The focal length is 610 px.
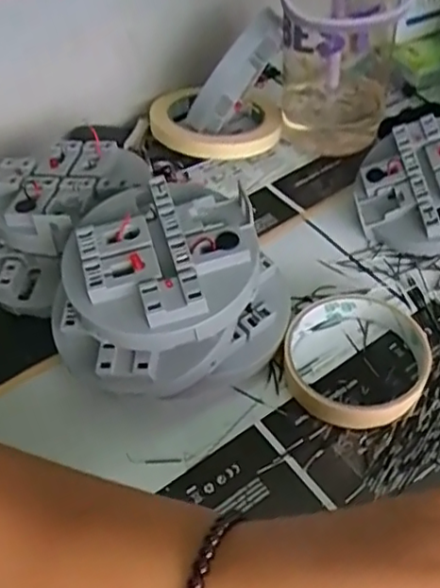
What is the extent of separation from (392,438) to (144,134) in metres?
0.31

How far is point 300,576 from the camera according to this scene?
192 millimetres

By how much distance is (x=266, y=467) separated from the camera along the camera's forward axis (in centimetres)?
32.2

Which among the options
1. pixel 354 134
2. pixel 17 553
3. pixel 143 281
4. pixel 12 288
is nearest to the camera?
pixel 17 553

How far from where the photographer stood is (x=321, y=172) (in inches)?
18.77

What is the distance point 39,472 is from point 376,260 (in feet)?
0.85

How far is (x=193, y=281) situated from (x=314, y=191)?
0.661 feet

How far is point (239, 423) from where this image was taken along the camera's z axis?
340 mm

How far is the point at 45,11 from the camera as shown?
42.0 cm

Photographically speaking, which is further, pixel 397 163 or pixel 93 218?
pixel 397 163

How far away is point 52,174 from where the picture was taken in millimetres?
387

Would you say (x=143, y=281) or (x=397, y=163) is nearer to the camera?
(x=143, y=281)

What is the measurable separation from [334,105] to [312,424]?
0.28m

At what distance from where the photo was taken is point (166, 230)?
1.048ft

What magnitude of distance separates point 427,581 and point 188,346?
0.16m

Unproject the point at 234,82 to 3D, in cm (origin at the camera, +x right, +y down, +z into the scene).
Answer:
(1.0, -14.6, 43.1)

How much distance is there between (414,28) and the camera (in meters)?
0.54

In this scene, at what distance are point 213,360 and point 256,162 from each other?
0.22m

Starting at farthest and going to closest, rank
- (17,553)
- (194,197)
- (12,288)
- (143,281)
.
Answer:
(12,288)
(194,197)
(143,281)
(17,553)

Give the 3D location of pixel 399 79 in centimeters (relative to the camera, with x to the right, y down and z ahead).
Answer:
(15.5, -18.3, 52.8)

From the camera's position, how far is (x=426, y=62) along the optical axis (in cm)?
51.5

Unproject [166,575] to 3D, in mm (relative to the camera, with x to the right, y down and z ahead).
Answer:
(-18, 93, 196)

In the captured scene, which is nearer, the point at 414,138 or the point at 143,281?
the point at 143,281
